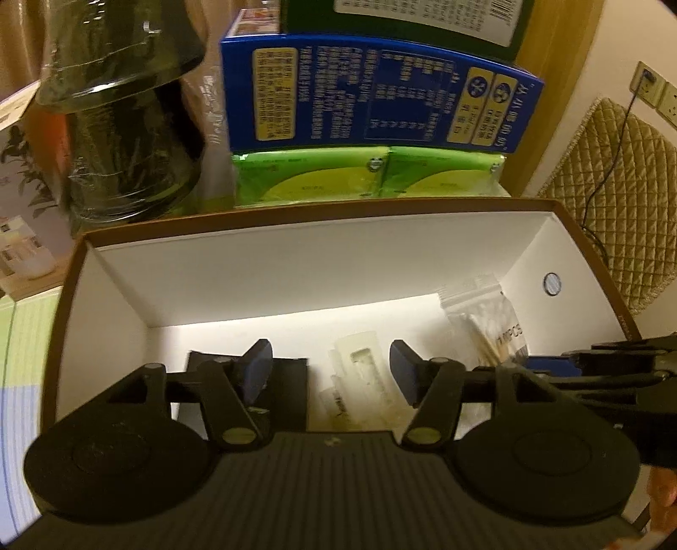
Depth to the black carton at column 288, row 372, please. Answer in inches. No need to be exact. The black carton at column 288, row 372 lies at roughly 7 in from the camera.
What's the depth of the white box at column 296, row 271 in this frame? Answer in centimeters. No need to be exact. The camera sees the white box at column 296, row 271 at a depth of 21 cm.
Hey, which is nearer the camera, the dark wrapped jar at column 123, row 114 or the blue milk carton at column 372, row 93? Of the dark wrapped jar at column 123, row 114 and the blue milk carton at column 372, row 93, nearest the camera position is the dark wrapped jar.
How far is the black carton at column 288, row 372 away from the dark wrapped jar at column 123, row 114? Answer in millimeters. The black carton at column 288, row 372 and the dark wrapped jar at column 123, row 114 are 205 mm apart.
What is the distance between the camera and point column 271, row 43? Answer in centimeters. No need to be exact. The z-distance from the camera to point column 271, row 43 is 16 cm.
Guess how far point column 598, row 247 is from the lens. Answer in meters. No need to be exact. Along the camera's viewing axis, point column 598, row 247 is 0.56 m out.
